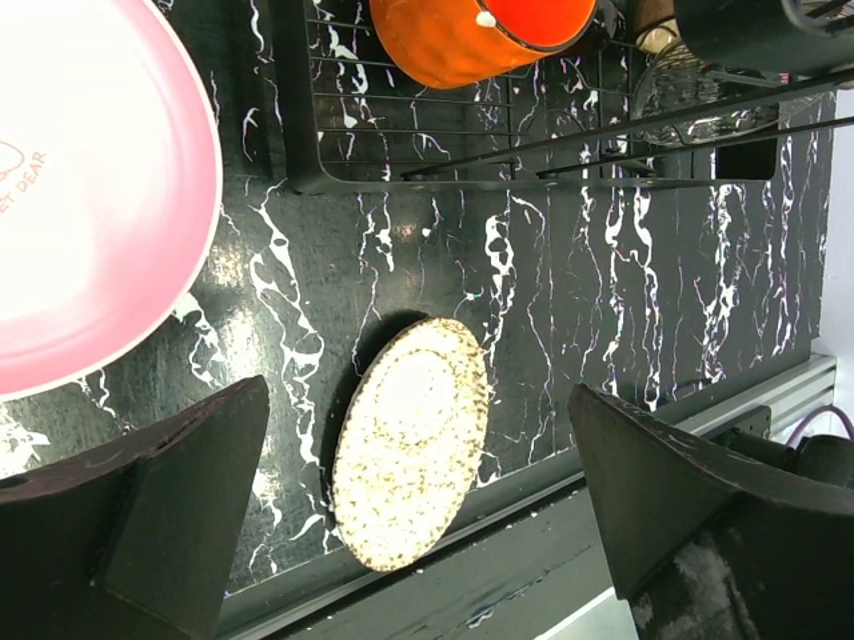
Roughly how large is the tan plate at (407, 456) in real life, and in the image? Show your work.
Actual size ≈ 17.2 cm
Opposite edges: (376, 570), (445, 319)
Size in pixels = sqrt((445 - 376)^2 + (570 - 319)^2) = 260 px
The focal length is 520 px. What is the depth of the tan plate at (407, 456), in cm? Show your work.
Distance from the camera = focal length * actual size / size in pixels = 520 * 17.2 / 260 = 34.4 cm
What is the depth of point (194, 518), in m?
0.10
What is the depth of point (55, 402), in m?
0.24
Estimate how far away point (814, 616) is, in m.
0.06
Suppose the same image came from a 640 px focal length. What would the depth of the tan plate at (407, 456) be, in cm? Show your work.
Distance from the camera = focal length * actual size / size in pixels = 640 * 17.2 / 260 = 42.3 cm
